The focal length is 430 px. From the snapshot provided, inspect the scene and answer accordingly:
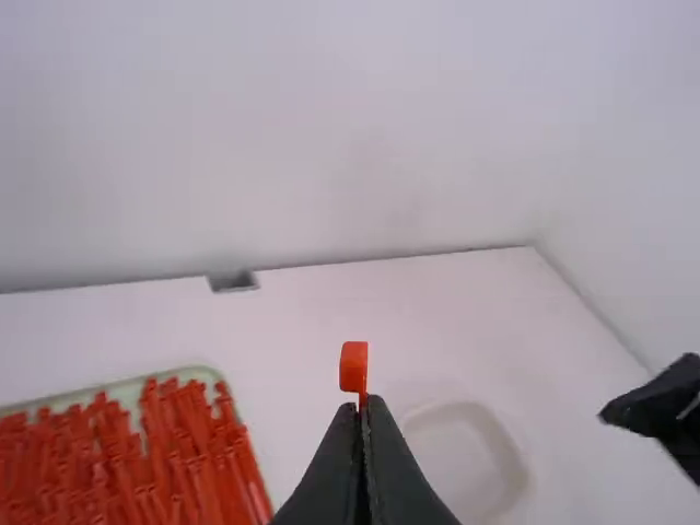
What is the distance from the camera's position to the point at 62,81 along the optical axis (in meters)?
0.33

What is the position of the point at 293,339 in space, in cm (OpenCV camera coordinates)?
(-8.4, 9.4, 54.9)

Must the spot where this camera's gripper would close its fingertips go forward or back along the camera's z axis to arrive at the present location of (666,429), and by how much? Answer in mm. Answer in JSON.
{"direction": "forward", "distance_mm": 185}

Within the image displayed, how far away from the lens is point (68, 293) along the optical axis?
0.46 metres

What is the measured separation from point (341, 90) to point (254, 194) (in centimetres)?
16.0

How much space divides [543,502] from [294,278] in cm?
44.6

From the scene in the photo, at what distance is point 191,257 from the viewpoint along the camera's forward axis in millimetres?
547

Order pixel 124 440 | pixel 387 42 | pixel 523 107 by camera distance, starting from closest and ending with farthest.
1. pixel 124 440
2. pixel 387 42
3. pixel 523 107

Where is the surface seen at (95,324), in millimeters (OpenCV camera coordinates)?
(-279, 61, 447)

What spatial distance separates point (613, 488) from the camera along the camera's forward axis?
616 mm

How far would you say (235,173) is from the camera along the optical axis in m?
0.48

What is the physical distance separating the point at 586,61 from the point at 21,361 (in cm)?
81.8

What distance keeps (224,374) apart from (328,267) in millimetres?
259

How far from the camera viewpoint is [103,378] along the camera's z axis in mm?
412

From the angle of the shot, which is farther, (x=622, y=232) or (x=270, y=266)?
(x=622, y=232)

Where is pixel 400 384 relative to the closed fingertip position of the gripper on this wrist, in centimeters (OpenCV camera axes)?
(5.5, 12.4, 48.1)

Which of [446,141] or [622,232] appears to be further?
[622,232]

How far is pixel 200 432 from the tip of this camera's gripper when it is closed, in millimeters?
370

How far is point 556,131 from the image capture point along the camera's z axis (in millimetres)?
759

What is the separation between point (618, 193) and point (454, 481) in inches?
29.77

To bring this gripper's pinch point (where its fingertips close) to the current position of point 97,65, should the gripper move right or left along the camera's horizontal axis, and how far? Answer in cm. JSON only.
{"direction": "left", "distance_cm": 20.8}

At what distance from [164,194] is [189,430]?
244 millimetres

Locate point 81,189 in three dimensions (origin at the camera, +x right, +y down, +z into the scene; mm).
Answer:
(-268, -74, 407)

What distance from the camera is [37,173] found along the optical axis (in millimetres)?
375

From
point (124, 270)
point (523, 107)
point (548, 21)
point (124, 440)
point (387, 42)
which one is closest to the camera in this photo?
point (124, 440)

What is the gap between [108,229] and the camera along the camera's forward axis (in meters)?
0.45

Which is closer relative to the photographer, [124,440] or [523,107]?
[124,440]
